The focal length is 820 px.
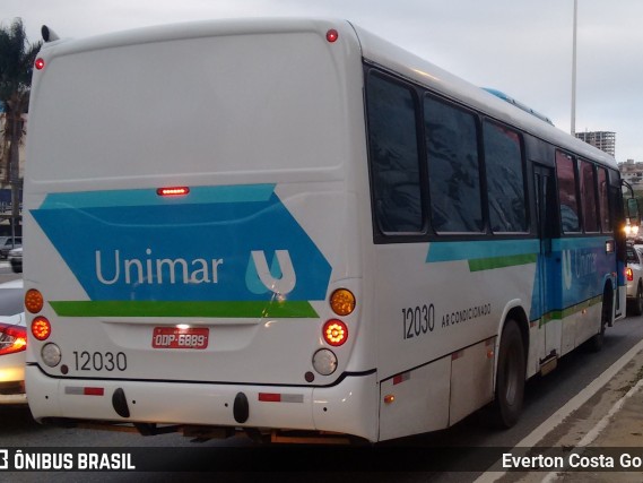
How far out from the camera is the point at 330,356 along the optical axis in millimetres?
5066

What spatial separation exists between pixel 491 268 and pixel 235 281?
2.97 m

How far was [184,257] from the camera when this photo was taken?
17.8ft

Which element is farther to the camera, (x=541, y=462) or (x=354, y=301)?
(x=541, y=462)

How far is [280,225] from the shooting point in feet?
17.1

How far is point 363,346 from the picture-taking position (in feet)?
16.5

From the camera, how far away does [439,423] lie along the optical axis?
20.3 feet

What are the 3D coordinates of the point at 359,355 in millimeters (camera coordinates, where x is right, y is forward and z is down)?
(235, 5030, 697)

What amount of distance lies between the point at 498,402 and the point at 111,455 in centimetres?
360

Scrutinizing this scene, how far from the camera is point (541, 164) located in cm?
933

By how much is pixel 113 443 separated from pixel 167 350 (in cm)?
282

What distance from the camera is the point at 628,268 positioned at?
63.1 ft

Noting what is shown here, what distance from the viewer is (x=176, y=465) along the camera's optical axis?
6994mm

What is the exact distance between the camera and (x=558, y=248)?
981 centimetres

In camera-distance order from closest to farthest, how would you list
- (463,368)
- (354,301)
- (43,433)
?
1. (354,301)
2. (463,368)
3. (43,433)

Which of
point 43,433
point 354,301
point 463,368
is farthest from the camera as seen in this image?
point 43,433

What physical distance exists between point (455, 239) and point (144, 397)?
274 centimetres

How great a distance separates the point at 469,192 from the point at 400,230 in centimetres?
166

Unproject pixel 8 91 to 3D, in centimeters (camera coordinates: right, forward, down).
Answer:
(-1987, 5238, -954)

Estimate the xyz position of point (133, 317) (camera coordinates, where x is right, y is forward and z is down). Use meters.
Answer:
(-1.26, 5.55, 0.51)

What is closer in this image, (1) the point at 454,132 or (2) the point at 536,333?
(1) the point at 454,132

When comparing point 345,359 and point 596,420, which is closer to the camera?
point 345,359

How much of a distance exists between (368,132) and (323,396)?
1676 mm
